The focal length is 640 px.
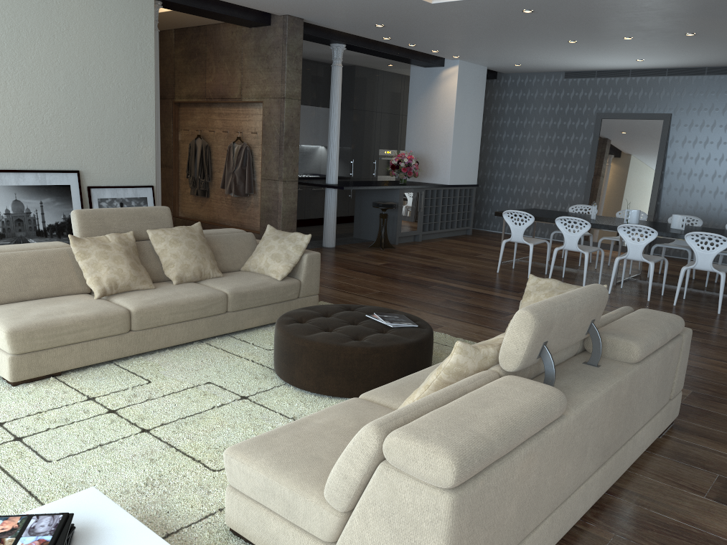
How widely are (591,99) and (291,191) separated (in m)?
5.97

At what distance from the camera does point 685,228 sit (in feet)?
25.8

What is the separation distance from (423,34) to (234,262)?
4.62m

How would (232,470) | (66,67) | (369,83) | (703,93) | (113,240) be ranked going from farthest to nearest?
(369,83), (703,93), (66,67), (113,240), (232,470)

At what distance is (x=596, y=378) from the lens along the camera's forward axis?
2.72 m

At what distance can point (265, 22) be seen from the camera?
7715 mm

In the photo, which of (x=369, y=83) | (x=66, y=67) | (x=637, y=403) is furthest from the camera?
(x=369, y=83)

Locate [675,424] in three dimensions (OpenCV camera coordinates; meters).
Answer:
(1.84, 0.90, 3.75)

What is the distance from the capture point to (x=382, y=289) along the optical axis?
6.89 meters

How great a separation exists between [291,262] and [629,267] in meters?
5.87

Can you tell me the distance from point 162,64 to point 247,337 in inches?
238

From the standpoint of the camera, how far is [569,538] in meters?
2.57

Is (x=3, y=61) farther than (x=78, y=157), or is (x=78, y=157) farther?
(x=78, y=157)

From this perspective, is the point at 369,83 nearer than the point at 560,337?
No

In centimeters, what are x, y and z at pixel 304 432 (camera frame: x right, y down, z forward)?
(-23, 63, 251)

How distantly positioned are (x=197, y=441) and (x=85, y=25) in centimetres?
443

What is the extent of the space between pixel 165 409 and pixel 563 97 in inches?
389

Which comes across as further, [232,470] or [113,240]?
[113,240]

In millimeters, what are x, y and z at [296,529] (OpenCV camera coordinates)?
(-231, 880, 2177)

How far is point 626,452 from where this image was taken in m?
2.98

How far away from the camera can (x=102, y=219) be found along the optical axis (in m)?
4.69

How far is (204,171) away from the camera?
907cm

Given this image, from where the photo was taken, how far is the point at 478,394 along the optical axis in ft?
7.12
